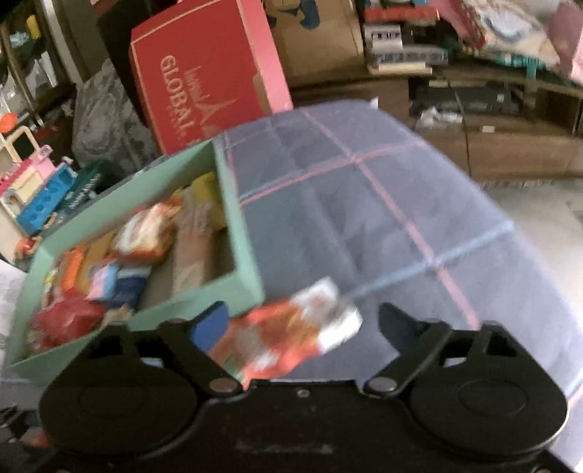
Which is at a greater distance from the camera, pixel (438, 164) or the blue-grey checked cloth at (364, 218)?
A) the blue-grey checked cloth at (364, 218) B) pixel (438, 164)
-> B) pixel (438, 164)
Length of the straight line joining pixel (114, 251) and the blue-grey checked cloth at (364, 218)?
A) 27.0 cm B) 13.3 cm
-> A) 27.0 cm
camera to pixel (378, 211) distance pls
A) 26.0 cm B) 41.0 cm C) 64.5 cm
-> A) 26.0 cm
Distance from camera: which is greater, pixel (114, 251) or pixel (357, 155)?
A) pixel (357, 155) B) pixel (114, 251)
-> A) pixel (357, 155)
